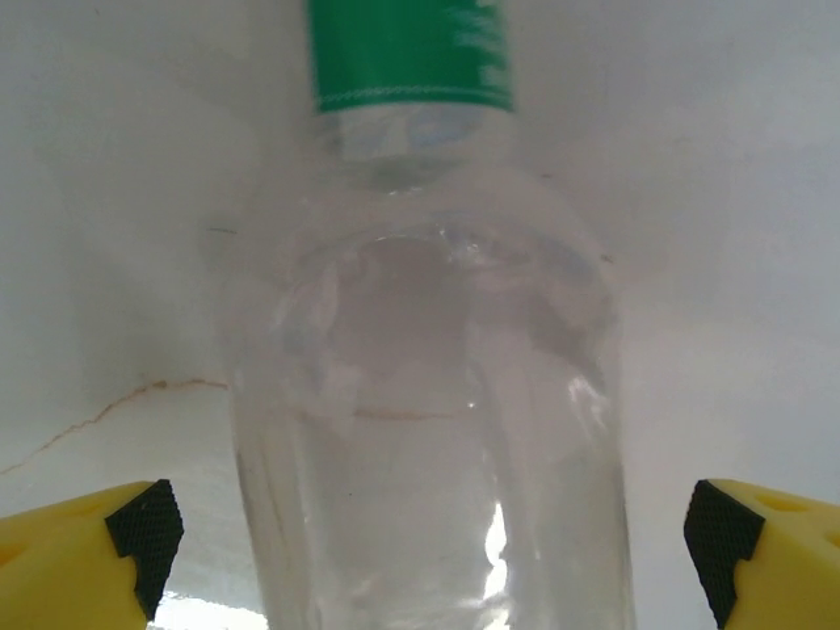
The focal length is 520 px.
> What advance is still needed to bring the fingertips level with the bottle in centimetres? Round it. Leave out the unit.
4
